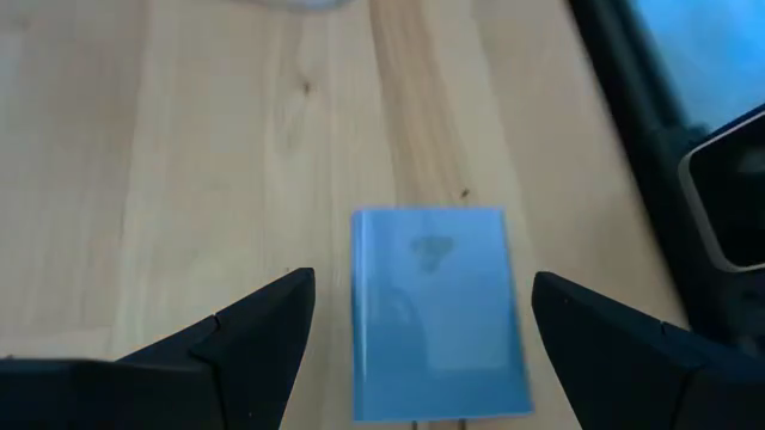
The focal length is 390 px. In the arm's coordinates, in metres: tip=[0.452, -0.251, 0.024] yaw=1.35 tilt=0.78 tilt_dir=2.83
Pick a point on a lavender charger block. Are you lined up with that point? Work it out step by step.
Lavender charger block: pixel (439, 313)
Spot straight below the gripper: (421, 286)
Error right in the image ≈ 0.004 m
Error up in the image ≈ -0.008 m
Image right, in the arm's axes = (cos(yaw), sin(yaw)) = (cos(1.35), sin(1.35)) = (0.219, 0.976)
Image up, in the arm's axes = (-sin(yaw), cos(yaw)) = (-0.976, 0.219)
Move = error right · image right + error up · image up = 0.004 · (0.219, 0.976) + (-0.008) · (-0.976, 0.219) = (0.009, 0.002) m
New position = tip + move = (0.452, -0.251) + (0.009, 0.002) = (0.461, -0.249) m
Length of the move = √(0.009² + 0.002²) = 0.009 m
Lined up (within 0.02 m)? 0.009 < 0.02, so yes
